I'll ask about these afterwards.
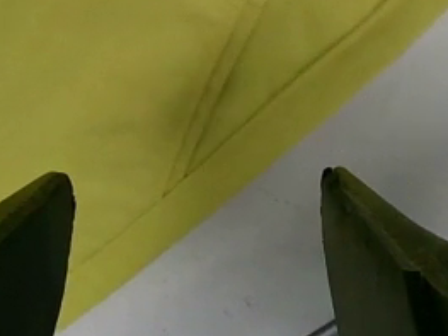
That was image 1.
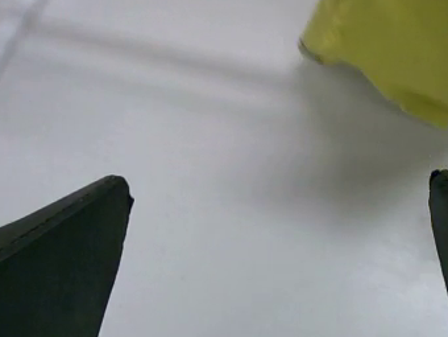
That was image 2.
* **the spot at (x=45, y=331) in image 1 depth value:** 127 millimetres
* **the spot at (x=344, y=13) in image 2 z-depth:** 302 millimetres
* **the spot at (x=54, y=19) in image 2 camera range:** 696 millimetres
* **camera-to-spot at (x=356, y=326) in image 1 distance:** 114 millimetres
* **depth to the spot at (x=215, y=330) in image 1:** 267 millimetres
